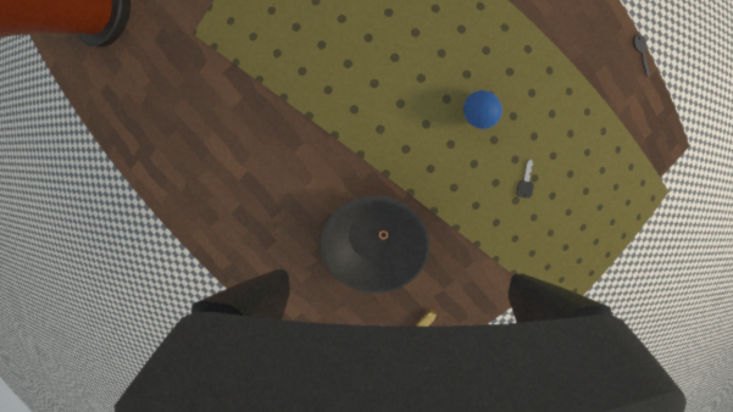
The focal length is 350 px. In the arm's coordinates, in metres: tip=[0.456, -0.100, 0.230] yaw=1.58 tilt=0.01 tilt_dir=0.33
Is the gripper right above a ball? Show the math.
Ball: pixel (482, 110)
Going straight down, the gripper lands at: (391, 169)
Gap right in the picture ≈ 0.085 m
Gap up in the picture ≈ 0.071 m
Picture right, in the arm's axes = (cos(yaw), sin(yaw)) = (cos(1.58), sin(1.58)) = (-0.009, 1.000)
Picture up, in the arm's axes = (-sin(yaw), cos(yaw)) = (-1.000, -0.009)
Move = gap right · picture right + gap up · picture up = 0.085 · (-0.009, 1.000) + 0.071 · (-1.000, -0.009) = (-0.072, 0.084) m
Target = tip + move = (0.456, -0.100) + (-0.072, 0.084) = (0.384, -0.016) m
Distance to move = √((-0.072)² + 0.084²) = 0.111 m
Lined up (within 0.02 m)? 0.111 ≥ 0.02, so no
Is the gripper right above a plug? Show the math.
Plug: pixel (426, 318)
Going straight down, the gripper lands at: (391, 169)
Gap right in the picture ≈ 0.052 m
Gap up in the picture ≈ -0.189 m
Picture right, in the arm's axes = (cos(yaw), sin(yaw)) = (cos(1.58), sin(1.58)) = (-0.009, 1.000)
Picture up, in the arm's axes = (-sin(yaw), cos(yaw)) = (-1.000, -0.009)
Move = gap right · picture right + gap up · picture up = 0.052 · (-0.009, 1.000) + (-0.189) · (-1.000, -0.009) = (0.189, 0.054) m
Target = tip + move = (0.456, -0.100) + (0.189, 0.054) = (0.645, -0.046) m
Distance to move = √(0.189² + 0.054²) = 0.197 m
Lined up (within 0.02 m)? 0.197 ≥ 0.02, so no
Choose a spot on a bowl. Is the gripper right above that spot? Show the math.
Bowl: pixel (371, 252)
Going straight down, the gripper lands at: (391, 169)
Gap right in the picture ≈ -0.020 m
Gap up in the picture ≈ -0.100 m
Picture right, in the arm's axes = (cos(yaw), sin(yaw)) = (cos(1.58), sin(1.58)) = (-0.009, 1.000)
Picture up, in the arm's axes = (-sin(yaw), cos(yaw)) = (-1.000, -0.009)
Move = gap right · picture right + gap up · picture up = -0.020 · (-0.009, 1.000) + (-0.100) · (-1.000, -0.009) = (0.100, -0.019) m
Target = tip + move = (0.456, -0.100) + (0.100, -0.019) = (0.556, -0.119) m
Distance to move = √(0.100² + (-0.019)²) = 0.102 m
Lined up (within 0.02 m)? 0.102 ≥ 0.02, so no
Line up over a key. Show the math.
Key: pixel (526, 183)
Going straight down, the gripper lands at: (391, 169)
Gap right in the picture ≈ 0.156 m
Gap up in the picture ≈ -0.009 m
Picture right, in the arm's axes = (cos(yaw), sin(yaw)) = (cos(1.58), sin(1.58)) = (-0.009, 1.000)
Picture up, in the arm's axes = (-sin(yaw), cos(yaw)) = (-1.000, -0.009)
Move = gap right · picture right + gap up · picture up = 0.156 · (-0.009, 1.000) + (-0.009) · (-1.000, -0.009) = (0.008, 0.156) m
Target = tip + move = (0.456, -0.100) + (0.008, 0.156) = (0.464, 0.056) m
Distance to move = √(0.008² + 0.156²) = 0.156 m
Lined up already (within 0.02 m)? 0.156 ≥ 0.02, so no
